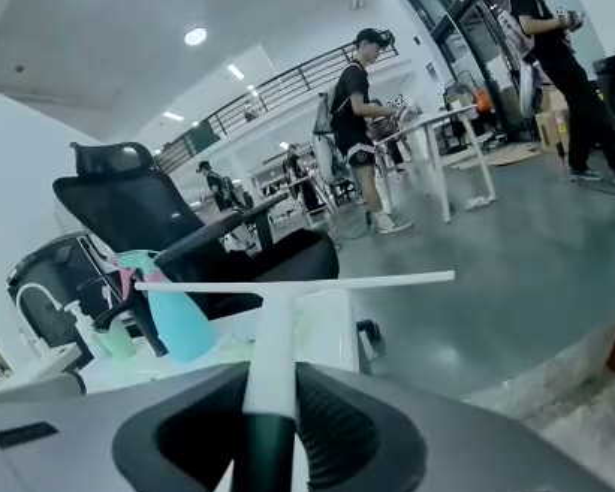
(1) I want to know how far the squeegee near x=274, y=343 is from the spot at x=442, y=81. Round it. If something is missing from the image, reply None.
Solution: roughly 5.9 metres
